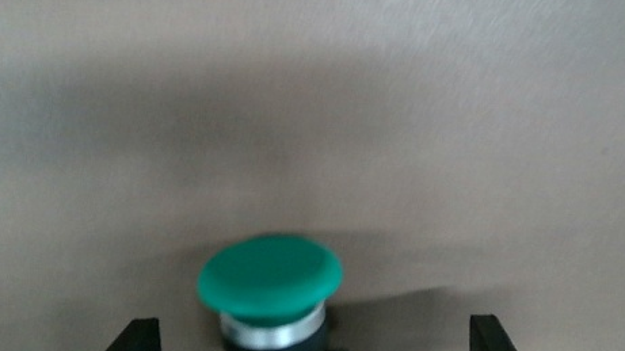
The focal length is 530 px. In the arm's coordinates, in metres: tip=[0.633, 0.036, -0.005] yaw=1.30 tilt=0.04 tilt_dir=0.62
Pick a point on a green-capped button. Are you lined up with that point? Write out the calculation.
Green-capped button: at (267, 281)
Spot straight below the gripper: (315, 325)
Offset right in the picture ≈ -0.011 m
Offset up in the picture ≈ 0.025 m
Picture right, in the arm's axes = (cos(yaw), sin(yaw)) = (cos(1.30), sin(1.30)) = (0.267, 0.964)
Picture up, in the arm's axes = (-sin(yaw), cos(yaw)) = (-0.964, 0.267)
Move = offset right × picture right + offset up × picture up = -0.011 × (0.267, 0.964) + 0.025 × (-0.964, 0.267) = (-0.027, -0.004) m
New position = tip + move = (0.633, 0.036) + (-0.027, -0.004) = (0.606, 0.032) m
Length of the move = √((-0.027)² + (-0.004)²) = 0.027 m
Lined up (within 0.02 m)? 0.027 ≥ 0.02, so no
